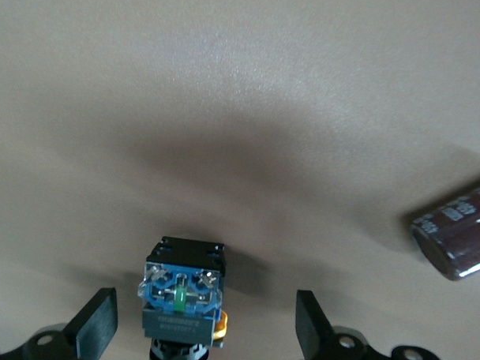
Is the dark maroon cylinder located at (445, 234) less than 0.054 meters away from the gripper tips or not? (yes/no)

no

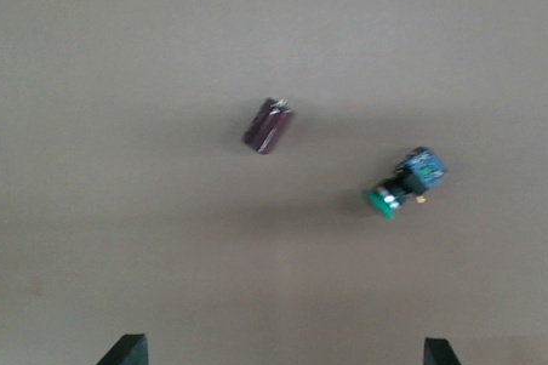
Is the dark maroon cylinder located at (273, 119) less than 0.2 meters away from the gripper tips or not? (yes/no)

no

